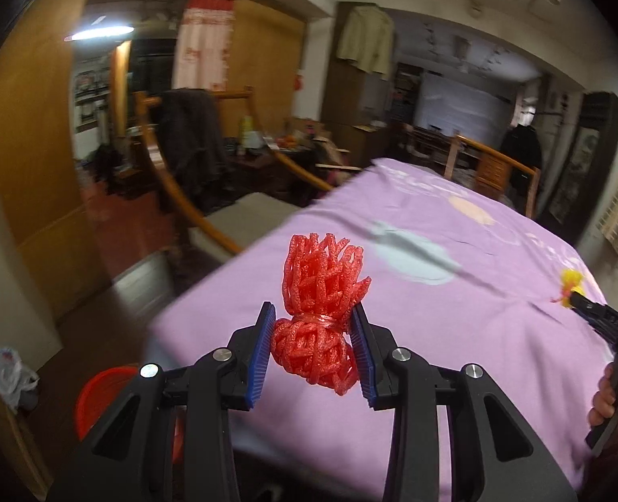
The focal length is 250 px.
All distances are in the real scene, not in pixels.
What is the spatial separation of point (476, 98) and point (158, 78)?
5545 millimetres

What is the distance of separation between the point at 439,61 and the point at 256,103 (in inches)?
159.93

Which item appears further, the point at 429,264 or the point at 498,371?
the point at 429,264

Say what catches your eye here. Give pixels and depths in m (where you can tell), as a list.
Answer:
- purple cloth (453, 330): 0.258 m
- dark coat (191, 141): 0.670 m
- red bin (103, 398)
- white plastic bag (8, 370)
- yellow net (571, 282)
- red foam fruit net (320, 278)

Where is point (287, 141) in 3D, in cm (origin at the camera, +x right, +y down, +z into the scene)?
(-19.5, -97.2, 204.8)

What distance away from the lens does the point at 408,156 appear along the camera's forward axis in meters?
3.054

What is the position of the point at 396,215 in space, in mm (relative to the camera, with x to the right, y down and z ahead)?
(181, -74, 489)

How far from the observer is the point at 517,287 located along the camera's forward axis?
343mm

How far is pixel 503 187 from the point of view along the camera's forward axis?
1.013 metres

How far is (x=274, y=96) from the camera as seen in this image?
1.980 m

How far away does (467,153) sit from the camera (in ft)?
11.708

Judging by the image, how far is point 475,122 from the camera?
139.13 inches

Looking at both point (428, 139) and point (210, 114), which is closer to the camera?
point (210, 114)

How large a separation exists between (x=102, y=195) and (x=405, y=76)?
575.7cm

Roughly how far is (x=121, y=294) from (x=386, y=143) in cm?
315.3

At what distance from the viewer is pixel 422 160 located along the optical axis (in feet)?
9.854

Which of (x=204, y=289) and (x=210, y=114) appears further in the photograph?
(x=210, y=114)

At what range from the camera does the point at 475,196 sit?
29.03 inches
